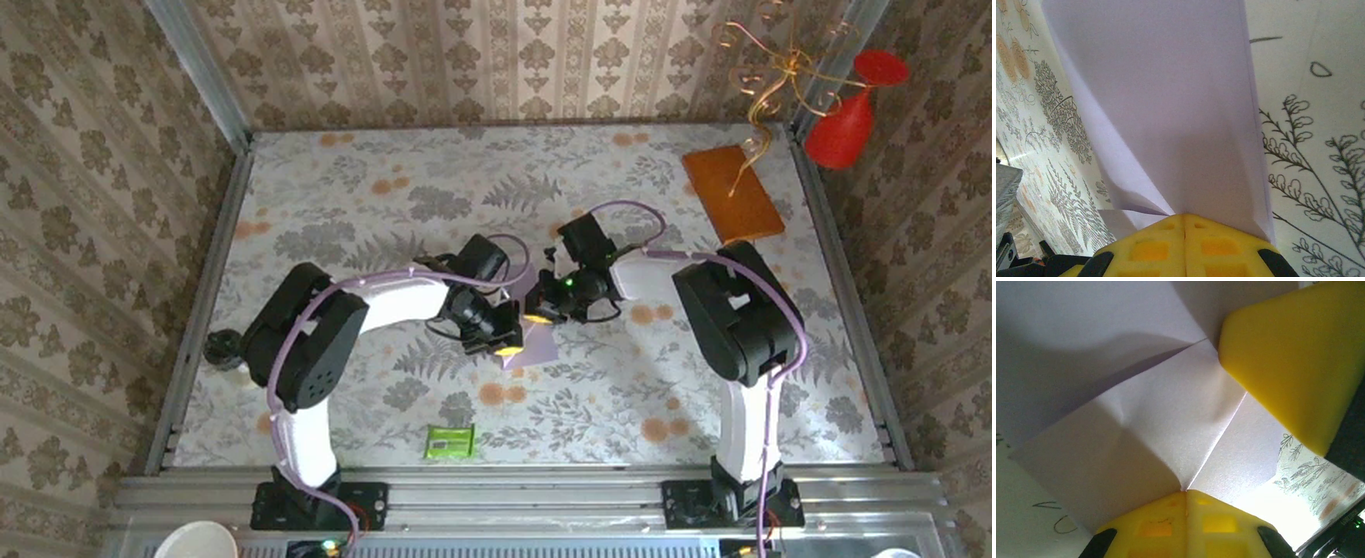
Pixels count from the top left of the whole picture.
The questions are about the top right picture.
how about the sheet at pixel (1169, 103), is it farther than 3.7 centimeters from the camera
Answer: Yes
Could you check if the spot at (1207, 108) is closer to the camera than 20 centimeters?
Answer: Yes
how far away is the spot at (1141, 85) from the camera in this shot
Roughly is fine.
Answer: 8 centimeters
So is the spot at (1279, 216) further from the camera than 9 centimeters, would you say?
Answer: No
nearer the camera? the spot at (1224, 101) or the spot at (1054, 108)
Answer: The spot at (1224, 101)
